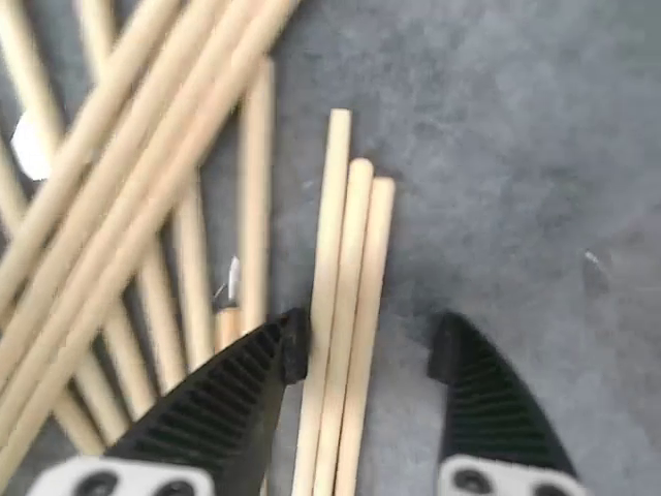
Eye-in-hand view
In terms of distance to the camera, between the point at (x=567, y=398) and the point at (x=628, y=40) the larger belongs to the point at (x=567, y=398).
The distance from the camera to the point at (x=517, y=135) is 10.4cm.
The point at (x=157, y=202) appears at a camera distance of 9.9cm.
